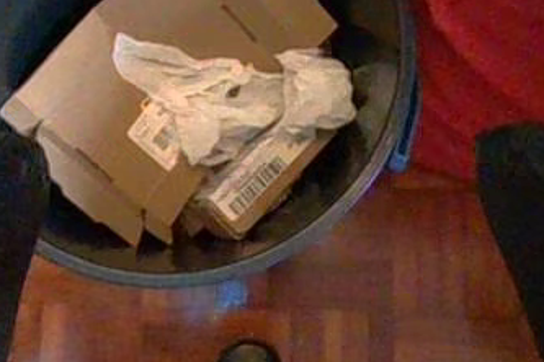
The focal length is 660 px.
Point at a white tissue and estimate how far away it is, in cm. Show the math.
Pixel: (221, 100)
Edge pixels: (150, 98), (355, 115)
Size in pixels = √((355 - 150)² + (115 - 98)²) = 206 px
Actual size ≈ 17.2 cm
Distance = focal length × actual size / size in pixels = 660 × 17.2 / 206 = 55.1 cm
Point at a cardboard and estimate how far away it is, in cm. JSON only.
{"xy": [236, 2], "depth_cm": 51.7}
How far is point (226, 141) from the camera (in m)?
0.54
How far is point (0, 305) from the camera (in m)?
0.08
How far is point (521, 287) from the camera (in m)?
0.09
